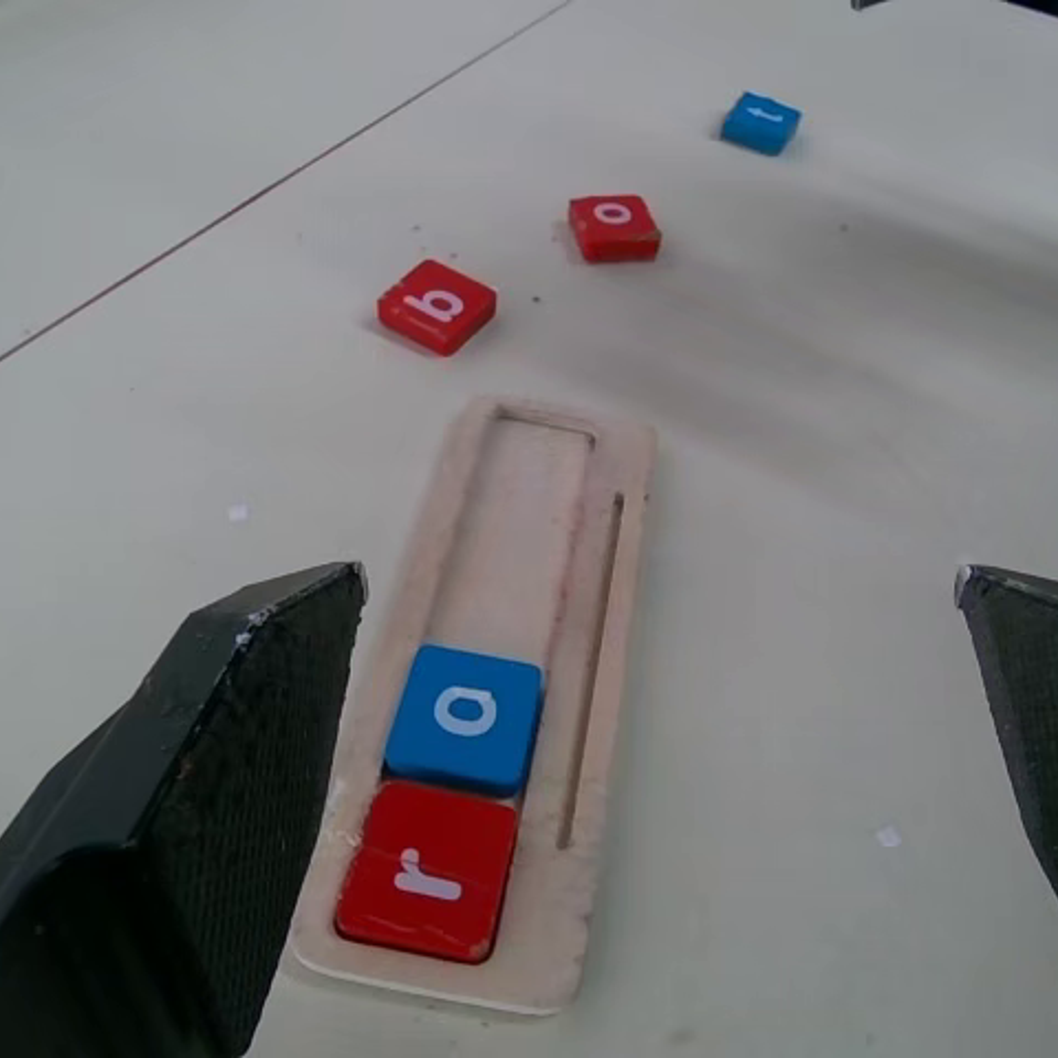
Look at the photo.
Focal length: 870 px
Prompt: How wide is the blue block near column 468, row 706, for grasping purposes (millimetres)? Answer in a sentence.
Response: The span of the blue block near column 468, row 706 from edge to edge is 31 millimetres.

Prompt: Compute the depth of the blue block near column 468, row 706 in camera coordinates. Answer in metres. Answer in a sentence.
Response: The distance between the lens and the blue block near column 468, row 706 is 0.19 metres.

